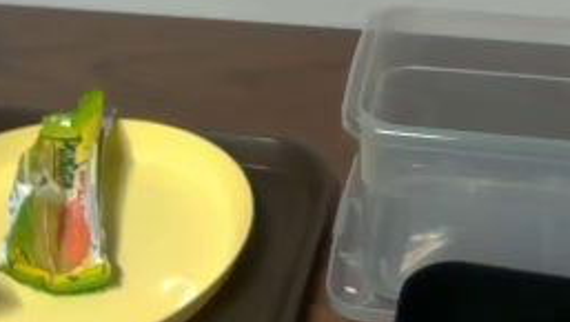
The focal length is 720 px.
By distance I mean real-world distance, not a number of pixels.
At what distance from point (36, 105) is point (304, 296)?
260 millimetres

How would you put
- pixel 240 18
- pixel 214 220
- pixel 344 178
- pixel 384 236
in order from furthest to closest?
1. pixel 240 18
2. pixel 344 178
3. pixel 214 220
4. pixel 384 236

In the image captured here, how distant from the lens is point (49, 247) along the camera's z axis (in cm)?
35.5

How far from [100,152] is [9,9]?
30.8cm

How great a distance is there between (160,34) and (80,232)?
27.7cm

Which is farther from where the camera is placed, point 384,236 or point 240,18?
point 240,18

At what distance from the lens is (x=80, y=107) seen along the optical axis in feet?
1.38

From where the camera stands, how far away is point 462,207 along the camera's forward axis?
0.29m

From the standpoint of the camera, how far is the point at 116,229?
1.258 ft

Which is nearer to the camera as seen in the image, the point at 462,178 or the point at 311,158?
the point at 462,178

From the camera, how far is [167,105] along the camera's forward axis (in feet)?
1.66

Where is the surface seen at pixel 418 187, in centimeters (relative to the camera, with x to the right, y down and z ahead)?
(5.5, 1.1, 28.9)

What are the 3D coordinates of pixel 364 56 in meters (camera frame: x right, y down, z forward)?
(0.038, -0.049, 0.335)

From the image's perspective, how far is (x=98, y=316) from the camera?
1.094 ft

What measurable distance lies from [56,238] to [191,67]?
22.8cm

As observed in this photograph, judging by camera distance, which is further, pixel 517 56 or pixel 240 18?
pixel 240 18

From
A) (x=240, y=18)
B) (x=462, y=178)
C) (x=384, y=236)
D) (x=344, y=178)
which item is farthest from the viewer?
(x=240, y=18)

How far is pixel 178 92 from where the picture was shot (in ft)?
1.71

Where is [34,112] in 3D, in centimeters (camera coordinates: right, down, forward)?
(-15.7, -3.2, 47.8)

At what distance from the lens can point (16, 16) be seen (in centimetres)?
64.1

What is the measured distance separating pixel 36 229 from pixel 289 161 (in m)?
0.14

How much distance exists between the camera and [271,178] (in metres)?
0.42

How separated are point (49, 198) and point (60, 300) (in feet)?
0.19
